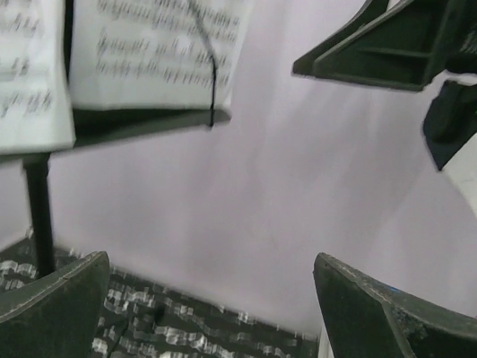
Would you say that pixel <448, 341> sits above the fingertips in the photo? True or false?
false
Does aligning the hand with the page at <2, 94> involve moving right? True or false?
false
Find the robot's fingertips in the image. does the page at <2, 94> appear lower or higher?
higher
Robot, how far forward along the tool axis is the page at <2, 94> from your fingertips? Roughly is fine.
around 0.10 m
